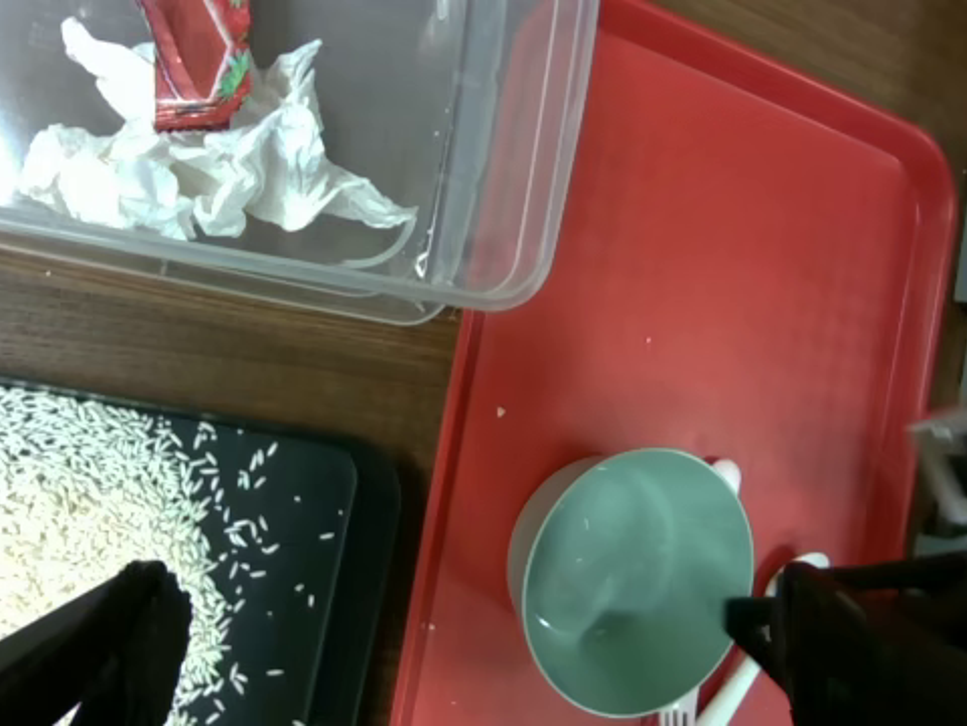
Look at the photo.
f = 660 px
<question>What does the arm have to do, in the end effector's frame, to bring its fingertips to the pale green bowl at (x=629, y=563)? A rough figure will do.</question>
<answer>Right: 8 cm, down: 16 cm and forward: 18 cm</answer>
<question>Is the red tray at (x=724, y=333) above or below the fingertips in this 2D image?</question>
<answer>Above</answer>
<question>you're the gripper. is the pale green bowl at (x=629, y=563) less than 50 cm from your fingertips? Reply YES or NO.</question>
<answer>YES</answer>
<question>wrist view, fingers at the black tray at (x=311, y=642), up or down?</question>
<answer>Down</answer>
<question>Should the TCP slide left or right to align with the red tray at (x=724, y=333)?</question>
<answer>Right</answer>
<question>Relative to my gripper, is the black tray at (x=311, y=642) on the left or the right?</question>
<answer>Left</answer>
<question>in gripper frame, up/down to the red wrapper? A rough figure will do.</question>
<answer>Up: 6 cm</answer>
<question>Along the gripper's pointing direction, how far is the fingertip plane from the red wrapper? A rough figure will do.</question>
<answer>About 16 cm</answer>
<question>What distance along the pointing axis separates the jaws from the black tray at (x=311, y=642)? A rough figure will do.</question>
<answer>About 13 cm</answer>
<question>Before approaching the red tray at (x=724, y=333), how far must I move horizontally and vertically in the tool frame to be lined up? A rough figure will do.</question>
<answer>Right: 13 cm and down: 7 cm</answer>
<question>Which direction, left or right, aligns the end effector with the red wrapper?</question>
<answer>Left</answer>
